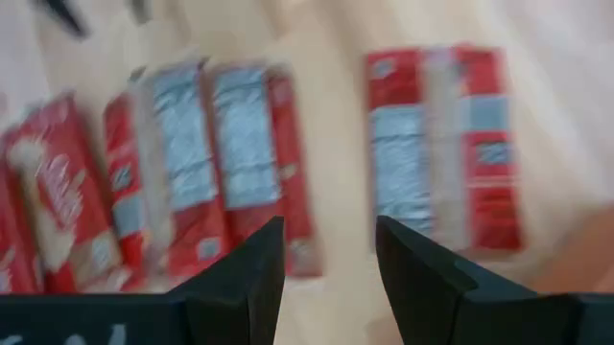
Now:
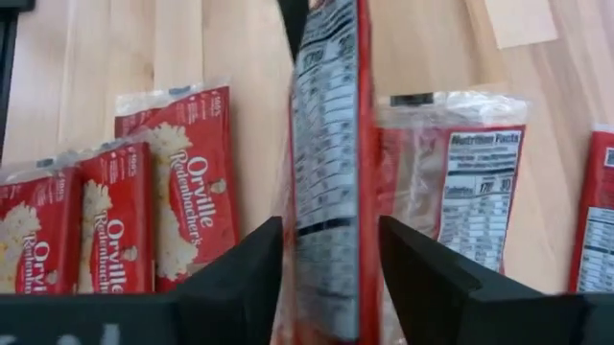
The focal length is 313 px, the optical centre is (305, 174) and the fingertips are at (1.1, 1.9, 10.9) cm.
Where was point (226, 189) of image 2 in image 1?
[89, 176]
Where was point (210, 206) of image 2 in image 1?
[77, 195]
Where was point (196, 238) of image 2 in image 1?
[70, 226]
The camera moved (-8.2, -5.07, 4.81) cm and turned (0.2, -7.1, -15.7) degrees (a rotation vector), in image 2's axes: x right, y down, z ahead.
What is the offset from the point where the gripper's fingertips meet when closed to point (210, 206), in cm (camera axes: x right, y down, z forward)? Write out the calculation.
Same point in image 1: (77, 195)
Lens distortion: small
Corrected for the turn = (77, 195) rotated by (-0.2, 7.1, 15.7) degrees = (134, 142)
Disparity in x = 134 - 210 = -76 px
Pixels from centre = 134 - 305 = -171 px
Depth = (focal length * move right - pixels from centre * move ahead) / disparity = (313 * (-8.2) - (-171) * 4.81) / (-76) = (-2566.6 - (-822.51)) / (-76) = -1744.09 / (-76) = 22.9 cm
Right of the camera = (x - centre x) * depth / focal length = (210 - 305) * 22.9 / 313 = -7.0 cm
Down from the camera = (y - centre y) * depth / focal length = (206 - 174) * 22.9 / 313 = 2.3 cm
Offset = (right, down, depth) - fingertips = (-7.0, 2.3, 22.9) - (1.1, 1.9, 10.9) = (-8.1, 0.4, 12.0) cm
If I closed now, would that point be between the fingertips? no
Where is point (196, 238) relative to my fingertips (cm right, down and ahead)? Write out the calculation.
Same point in image 1: (70, 226)
Lens distortion: small
Corrected for the turn = (70, 226) rotated by (-0.2, 7.1, 15.7) degrees = (121, 168)
Disparity in x = 121 - 196 = -75 px
Pixels from centre = 121 - 305 = -184 px
Depth = (focal length * move right - pixels from centre * move ahead) / disparity = (313 * (-8.2) - (-184) * 4.81) / (-75) = (-2566.6 - (-885.04)) / (-75) = -1681.56 / (-75) = 22.4 cm
Right of the camera = (x - centre x) * depth / focal length = (196 - 305) * 22.4 / 313 = -7.8 cm
Down from the camera = (y - centre y) * depth / focal length = (238 - 174) * 22.4 / 313 = 4.6 cm
Offset = (right, down, depth) - fingertips = (-7.8, 4.6, 22.4) - (1.1, 1.9, 10.9) = (-8.9, 2.7, 11.5) cm
If I closed now, would that point be between the fingertips? no
